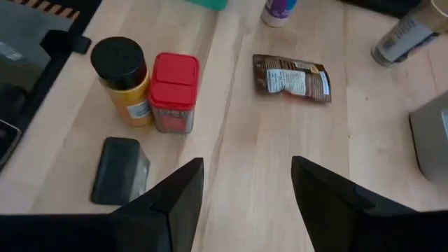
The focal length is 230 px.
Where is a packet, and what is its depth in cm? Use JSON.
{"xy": [296, 76], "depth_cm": 34.6}
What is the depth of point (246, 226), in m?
0.271
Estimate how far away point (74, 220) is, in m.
0.034
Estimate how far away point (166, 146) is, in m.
0.289
